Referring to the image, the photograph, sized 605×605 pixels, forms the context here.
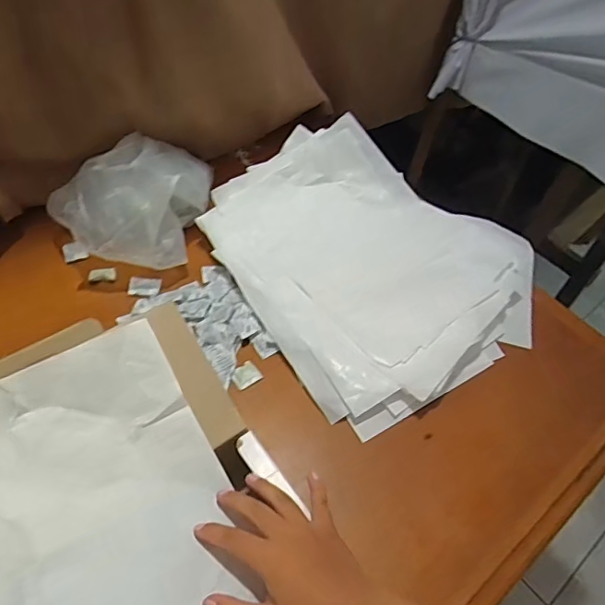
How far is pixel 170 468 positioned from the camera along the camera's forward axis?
45.8 cm

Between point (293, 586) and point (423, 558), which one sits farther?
point (423, 558)

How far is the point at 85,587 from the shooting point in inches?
15.60

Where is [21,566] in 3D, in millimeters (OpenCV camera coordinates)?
(-210, 197, 391)

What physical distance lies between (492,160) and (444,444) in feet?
3.828

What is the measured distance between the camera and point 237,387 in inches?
25.04

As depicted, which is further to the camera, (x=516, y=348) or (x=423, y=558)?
(x=516, y=348)

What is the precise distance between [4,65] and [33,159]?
0.131 m

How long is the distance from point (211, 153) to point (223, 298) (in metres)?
0.286

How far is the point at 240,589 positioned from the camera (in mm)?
411

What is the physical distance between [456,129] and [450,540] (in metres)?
1.330

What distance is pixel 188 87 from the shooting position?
69.7 centimetres

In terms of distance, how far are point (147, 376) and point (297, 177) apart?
0.426 metres

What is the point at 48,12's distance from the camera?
1.871 feet

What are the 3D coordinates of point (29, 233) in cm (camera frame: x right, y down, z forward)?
(-39.5, -9.9, 75.6)

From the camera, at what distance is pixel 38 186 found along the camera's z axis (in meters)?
0.725

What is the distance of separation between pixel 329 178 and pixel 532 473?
490 millimetres

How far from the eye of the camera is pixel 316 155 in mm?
790

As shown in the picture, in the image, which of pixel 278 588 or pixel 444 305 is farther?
pixel 444 305

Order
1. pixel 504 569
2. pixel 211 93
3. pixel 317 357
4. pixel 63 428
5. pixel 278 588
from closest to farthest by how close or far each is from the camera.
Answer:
1. pixel 278 588
2. pixel 63 428
3. pixel 504 569
4. pixel 317 357
5. pixel 211 93

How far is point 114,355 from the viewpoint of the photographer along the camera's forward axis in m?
0.471

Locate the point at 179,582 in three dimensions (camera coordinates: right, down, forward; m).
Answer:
(-0.097, 0.220, 0.412)

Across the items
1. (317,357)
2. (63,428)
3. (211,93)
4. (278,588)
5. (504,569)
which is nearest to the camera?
(278,588)
